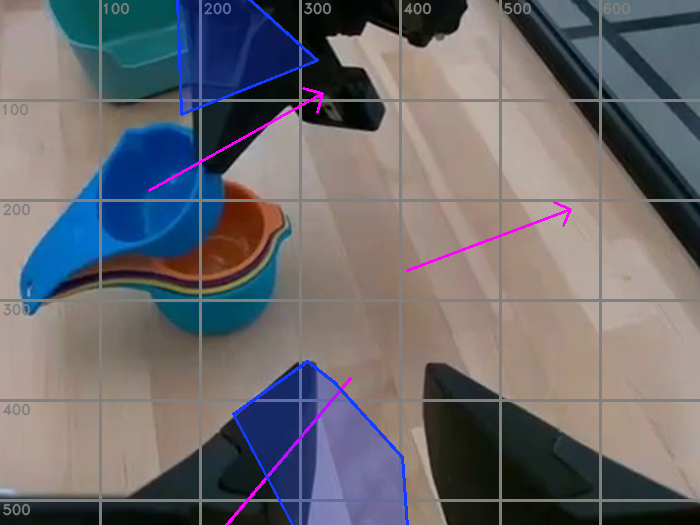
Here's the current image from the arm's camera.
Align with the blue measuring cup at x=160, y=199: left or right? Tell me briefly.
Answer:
Left!
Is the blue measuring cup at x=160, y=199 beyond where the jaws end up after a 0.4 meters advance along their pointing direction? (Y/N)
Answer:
N
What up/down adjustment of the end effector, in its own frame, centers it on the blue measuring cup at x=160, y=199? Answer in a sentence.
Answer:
Nudge it 0.004 meters up.
